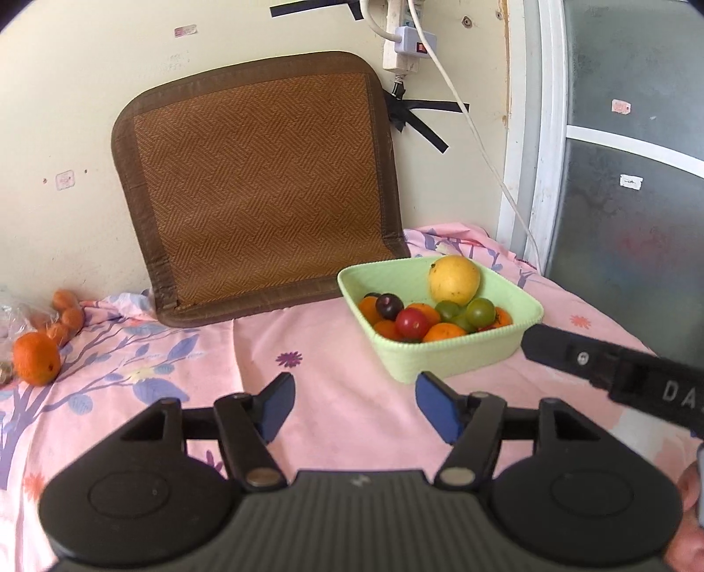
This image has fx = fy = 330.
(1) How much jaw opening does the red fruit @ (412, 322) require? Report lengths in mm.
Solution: 30 mm.
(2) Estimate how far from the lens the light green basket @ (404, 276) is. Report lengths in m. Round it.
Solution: 0.39 m.
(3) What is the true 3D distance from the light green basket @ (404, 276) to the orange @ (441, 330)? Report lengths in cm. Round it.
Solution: 13 cm.
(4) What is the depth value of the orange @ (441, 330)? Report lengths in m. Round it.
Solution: 0.28 m.
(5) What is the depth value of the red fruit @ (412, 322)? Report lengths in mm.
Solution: 281 mm.
